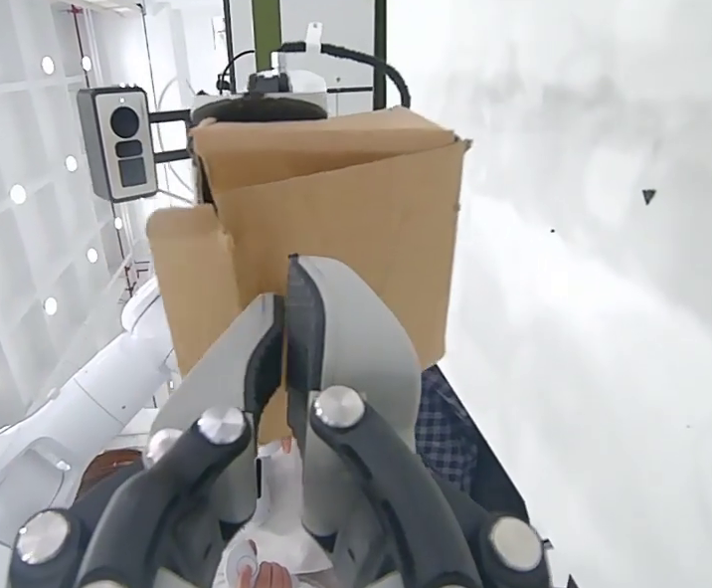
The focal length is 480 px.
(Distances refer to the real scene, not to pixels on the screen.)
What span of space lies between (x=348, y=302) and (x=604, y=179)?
0.228m

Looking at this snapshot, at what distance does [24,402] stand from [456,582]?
6316mm

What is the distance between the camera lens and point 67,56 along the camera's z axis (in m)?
6.371

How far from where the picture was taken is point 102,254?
684.2 centimetres

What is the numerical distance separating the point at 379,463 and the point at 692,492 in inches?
8.99

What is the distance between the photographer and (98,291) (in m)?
6.648

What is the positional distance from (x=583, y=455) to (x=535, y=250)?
14.1cm

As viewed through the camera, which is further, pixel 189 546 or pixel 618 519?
pixel 618 519

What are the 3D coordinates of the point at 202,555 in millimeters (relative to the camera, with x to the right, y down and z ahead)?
(-27, 45, 77)

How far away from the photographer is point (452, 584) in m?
0.062

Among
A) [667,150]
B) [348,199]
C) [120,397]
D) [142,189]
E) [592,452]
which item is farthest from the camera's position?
[120,397]

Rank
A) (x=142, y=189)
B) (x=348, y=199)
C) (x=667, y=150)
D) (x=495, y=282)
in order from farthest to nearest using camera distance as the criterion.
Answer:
(x=495, y=282)
(x=142, y=189)
(x=667, y=150)
(x=348, y=199)

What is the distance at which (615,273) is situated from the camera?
27.2cm

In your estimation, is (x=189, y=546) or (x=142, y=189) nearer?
(x=189, y=546)

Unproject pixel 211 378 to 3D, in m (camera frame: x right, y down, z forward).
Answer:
(-0.030, 0.017, 0.094)

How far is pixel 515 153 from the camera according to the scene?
0.357 meters

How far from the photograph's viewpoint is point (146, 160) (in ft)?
0.907

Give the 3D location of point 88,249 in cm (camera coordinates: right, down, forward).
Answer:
(-398.2, -65.0, 648.9)

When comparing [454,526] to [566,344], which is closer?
[454,526]

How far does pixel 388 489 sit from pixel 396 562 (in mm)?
11

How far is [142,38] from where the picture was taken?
21.575 feet

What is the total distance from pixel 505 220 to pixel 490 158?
5.4 centimetres

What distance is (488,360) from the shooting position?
0.443m
